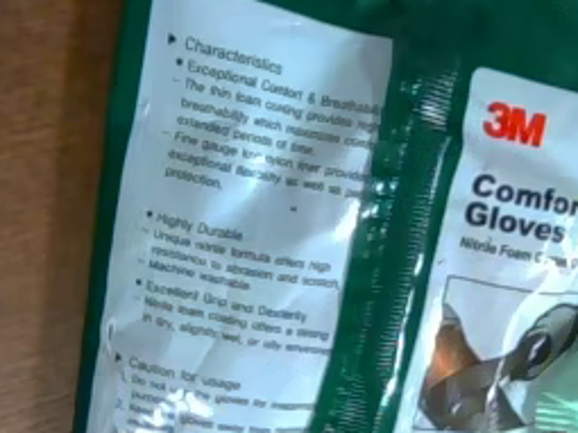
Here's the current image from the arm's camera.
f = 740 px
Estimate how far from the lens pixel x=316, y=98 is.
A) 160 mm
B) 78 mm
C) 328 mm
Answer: A)
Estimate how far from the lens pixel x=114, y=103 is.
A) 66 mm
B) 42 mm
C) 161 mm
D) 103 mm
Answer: C)
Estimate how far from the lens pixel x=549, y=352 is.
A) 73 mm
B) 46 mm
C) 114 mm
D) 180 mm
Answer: D)
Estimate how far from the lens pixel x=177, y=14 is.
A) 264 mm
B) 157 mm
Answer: B)
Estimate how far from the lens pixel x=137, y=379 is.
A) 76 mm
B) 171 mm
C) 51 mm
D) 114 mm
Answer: B)
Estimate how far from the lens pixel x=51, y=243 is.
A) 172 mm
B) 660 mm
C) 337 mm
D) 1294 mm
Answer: A)
